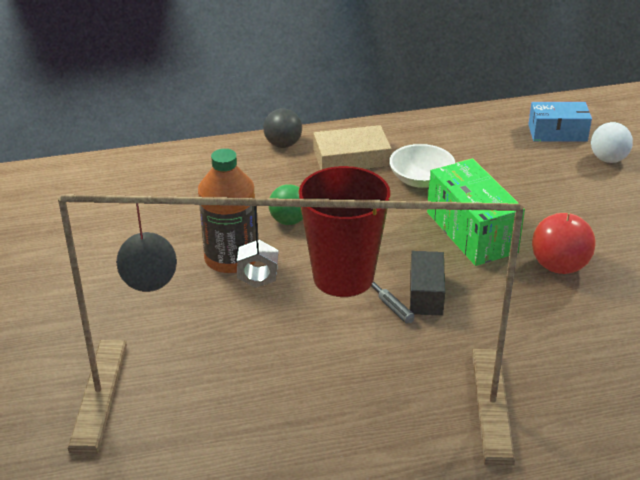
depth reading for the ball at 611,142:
1.4 meters
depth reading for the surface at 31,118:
3.3 meters
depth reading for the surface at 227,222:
1.2 meters
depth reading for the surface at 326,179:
1.0 meters
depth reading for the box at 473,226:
1.3 meters
